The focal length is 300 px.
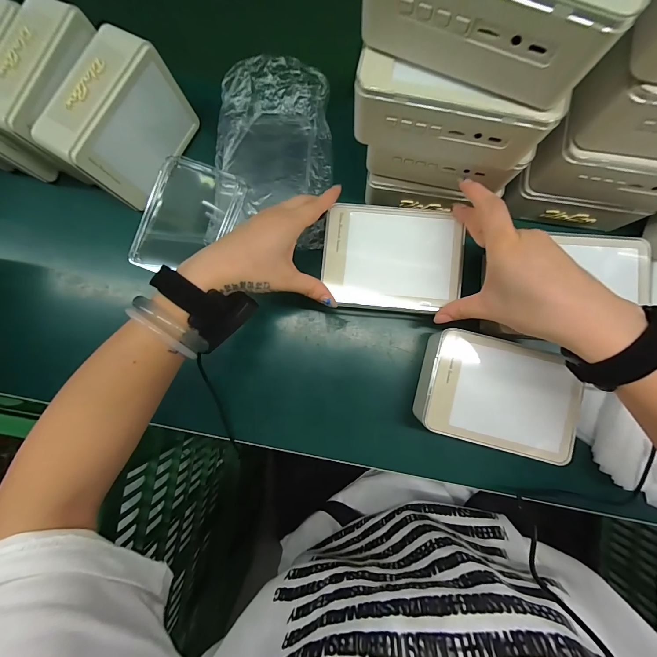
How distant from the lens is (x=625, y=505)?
323 millimetres

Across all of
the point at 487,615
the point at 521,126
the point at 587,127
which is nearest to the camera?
the point at 487,615

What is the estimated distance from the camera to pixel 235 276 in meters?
0.249

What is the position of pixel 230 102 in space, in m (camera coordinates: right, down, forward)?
(-0.116, -0.268, 0.356)

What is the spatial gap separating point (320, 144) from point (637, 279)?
370 millimetres

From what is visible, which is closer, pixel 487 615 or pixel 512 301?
pixel 487 615

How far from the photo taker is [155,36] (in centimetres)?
50.7

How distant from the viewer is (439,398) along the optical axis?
0.296 meters

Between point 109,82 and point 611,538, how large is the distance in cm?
104.0

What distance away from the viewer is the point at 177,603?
0.505 meters

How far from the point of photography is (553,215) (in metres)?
0.335

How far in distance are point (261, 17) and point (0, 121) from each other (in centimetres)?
65.1

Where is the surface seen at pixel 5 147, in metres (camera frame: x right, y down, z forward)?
(-0.339, -0.191, 0.316)

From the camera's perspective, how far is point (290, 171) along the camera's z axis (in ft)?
1.191

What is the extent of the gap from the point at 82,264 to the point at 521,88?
0.482 metres

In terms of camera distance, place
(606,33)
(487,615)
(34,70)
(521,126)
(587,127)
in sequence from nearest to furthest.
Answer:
(606,33)
(487,615)
(521,126)
(587,127)
(34,70)

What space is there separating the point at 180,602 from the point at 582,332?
0.707 m

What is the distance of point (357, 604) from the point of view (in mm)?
208

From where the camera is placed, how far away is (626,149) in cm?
23.8

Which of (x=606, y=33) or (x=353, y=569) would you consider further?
(x=353, y=569)

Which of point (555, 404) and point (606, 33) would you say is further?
point (555, 404)

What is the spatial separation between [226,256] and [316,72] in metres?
0.272

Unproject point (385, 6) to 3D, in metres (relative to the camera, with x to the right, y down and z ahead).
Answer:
(0.034, -0.190, 0.178)
